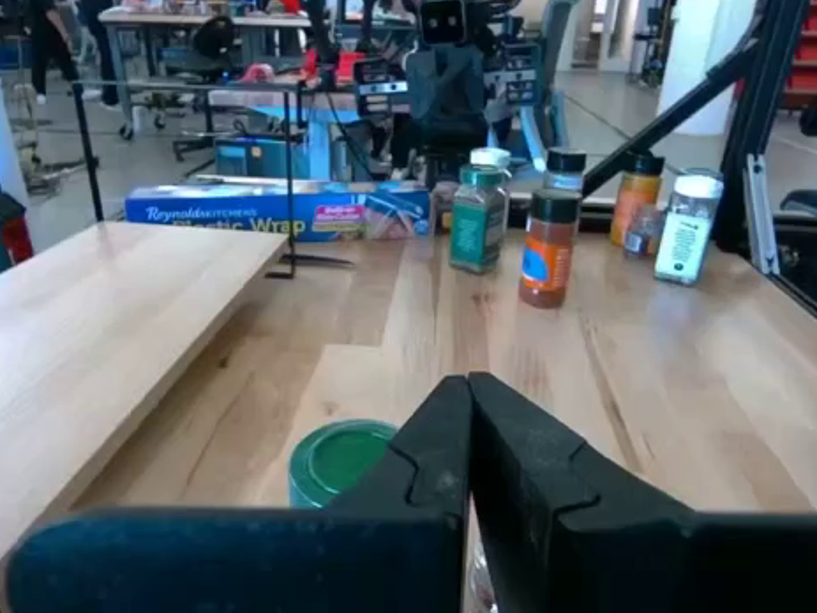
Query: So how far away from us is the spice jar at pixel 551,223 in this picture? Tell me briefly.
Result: The range from the camera to the spice jar at pixel 551,223 is 51 cm.
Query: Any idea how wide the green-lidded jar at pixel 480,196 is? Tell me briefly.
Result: In reality, the green-lidded jar at pixel 480,196 is 5 cm wide.
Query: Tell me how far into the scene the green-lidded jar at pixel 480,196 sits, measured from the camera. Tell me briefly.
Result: The green-lidded jar at pixel 480,196 lies at roughly 57 cm from the camera.
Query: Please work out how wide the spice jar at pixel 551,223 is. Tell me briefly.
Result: Measured across, the spice jar at pixel 551,223 comes to 4 cm.
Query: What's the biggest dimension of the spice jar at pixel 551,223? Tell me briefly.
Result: A ruler laid along the spice jar at pixel 551,223 would read about 11 cm.
